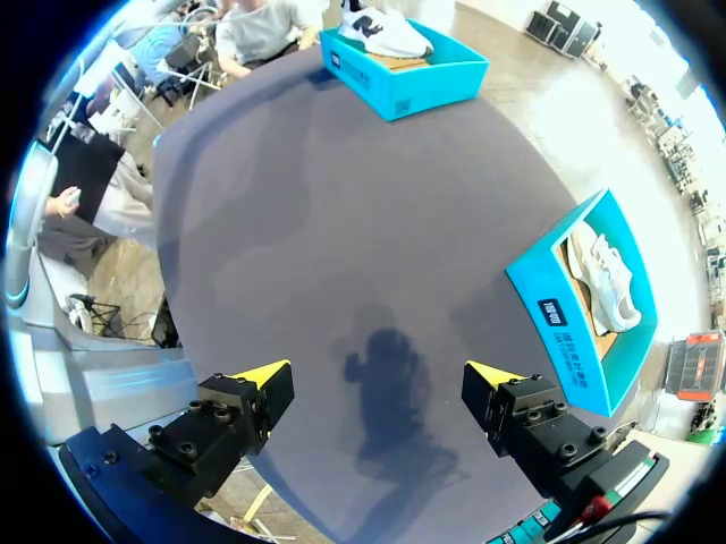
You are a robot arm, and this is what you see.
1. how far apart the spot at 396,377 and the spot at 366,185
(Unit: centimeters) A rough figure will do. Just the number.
35
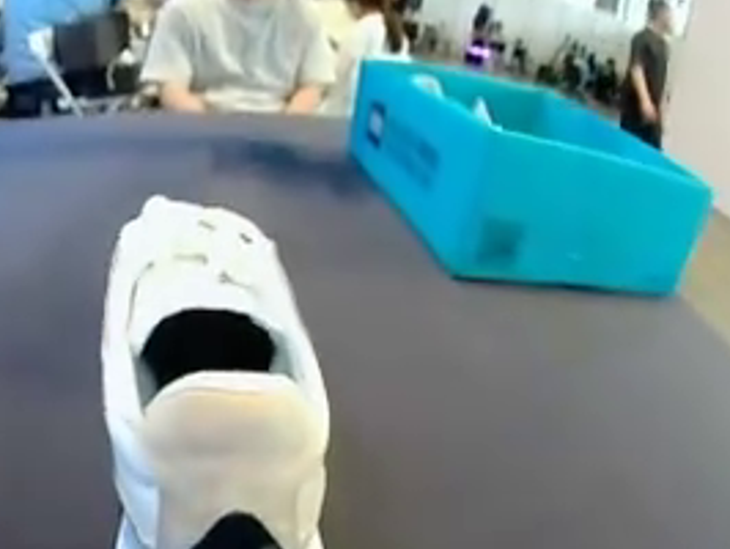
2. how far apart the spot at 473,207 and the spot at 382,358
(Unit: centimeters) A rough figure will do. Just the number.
17
